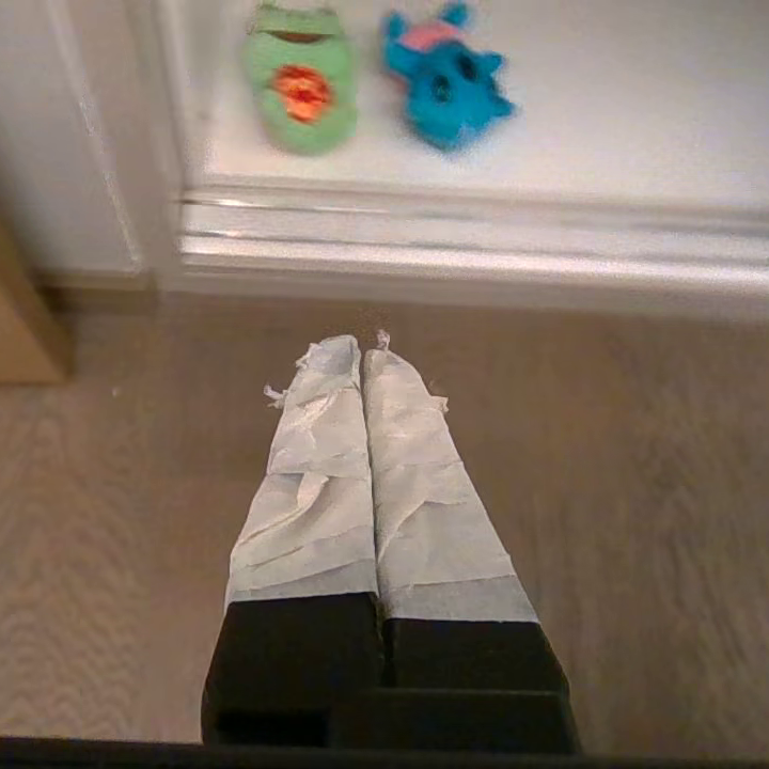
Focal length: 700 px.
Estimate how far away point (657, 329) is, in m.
0.797
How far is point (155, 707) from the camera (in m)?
0.633
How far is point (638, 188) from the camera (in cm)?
78.3
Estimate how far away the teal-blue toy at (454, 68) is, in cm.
75.9
